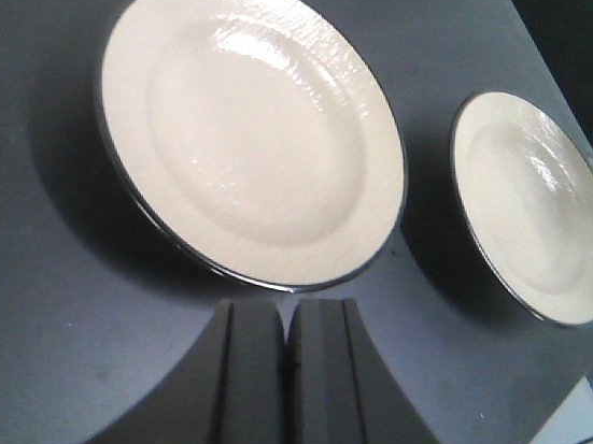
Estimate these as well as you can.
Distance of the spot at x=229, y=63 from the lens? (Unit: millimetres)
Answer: That's 346 mm.
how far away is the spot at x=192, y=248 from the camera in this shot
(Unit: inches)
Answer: Approximately 10.5 in.
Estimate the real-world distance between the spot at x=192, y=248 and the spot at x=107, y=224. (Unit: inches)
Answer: Straight line: 3.1 in.
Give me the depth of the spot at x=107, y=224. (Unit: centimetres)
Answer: Somewhere near 31.4 cm.
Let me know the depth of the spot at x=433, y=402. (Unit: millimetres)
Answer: Somewhere near 401 mm.
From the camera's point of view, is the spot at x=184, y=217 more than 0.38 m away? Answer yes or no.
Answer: no
